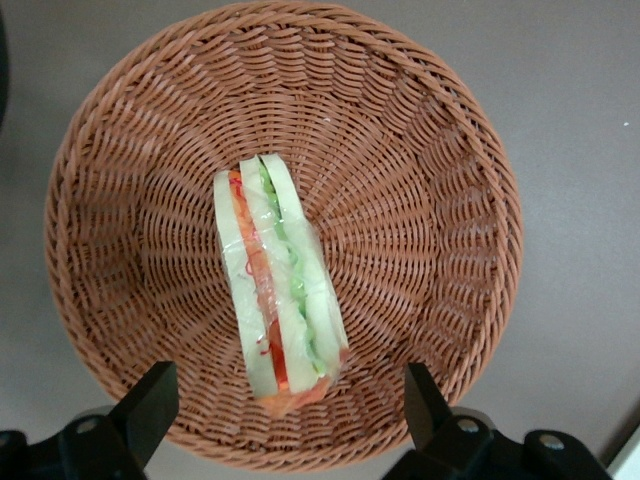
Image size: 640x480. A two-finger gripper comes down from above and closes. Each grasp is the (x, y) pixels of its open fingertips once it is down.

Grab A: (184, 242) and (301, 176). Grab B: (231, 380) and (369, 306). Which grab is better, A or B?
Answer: B

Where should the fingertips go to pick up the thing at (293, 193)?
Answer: [[235, 346], [345, 298]]

